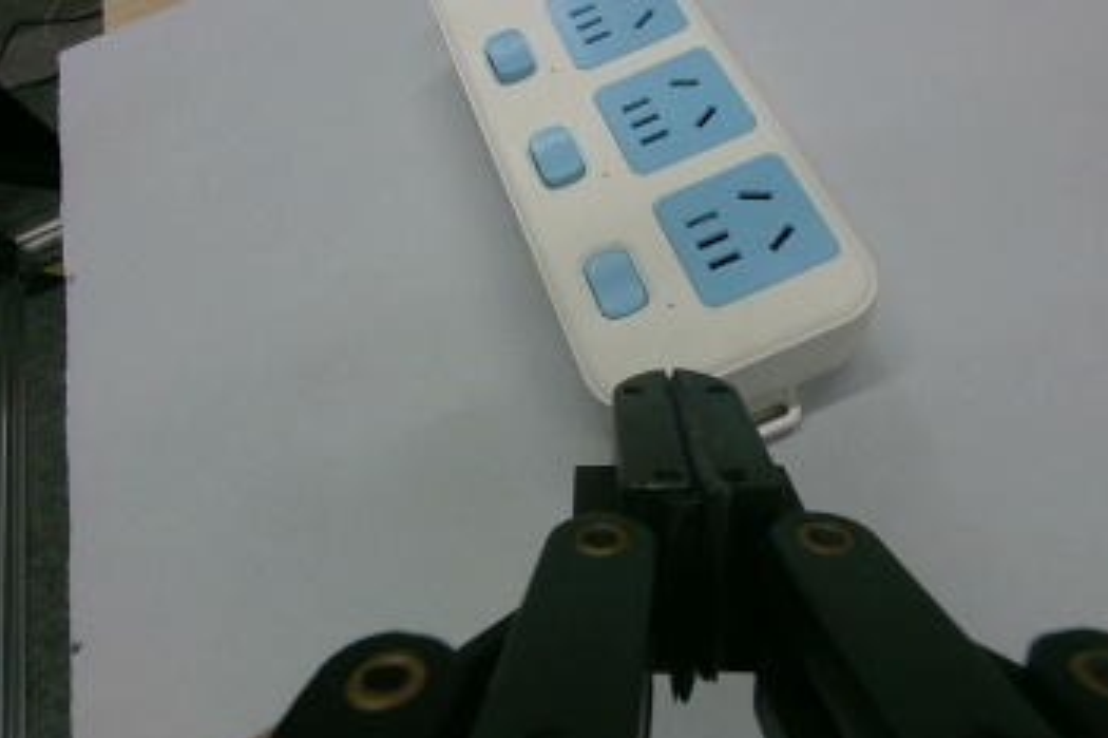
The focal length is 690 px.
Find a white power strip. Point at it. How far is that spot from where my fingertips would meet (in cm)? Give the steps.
Where the fingertips would meet: at (673, 426), depth ~ 11.4 cm
White power strip: at (656, 175), depth ~ 17.2 cm
Ahead = object depth - fingertip depth = 17.2 - 11.4 = 5.8 cm
Right of the fingertips ~ 0.1 cm
Down from the fingertips ~ -5.9 cm
Straight-line distance = sqrt(ahead**2 + right**2 + down**2) = sqrt(5.8**2 + 0.1**2 + (-5.9)**2) = 8.3 cm
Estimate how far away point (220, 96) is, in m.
0.26
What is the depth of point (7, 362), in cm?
111.2
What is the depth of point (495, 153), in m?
0.18
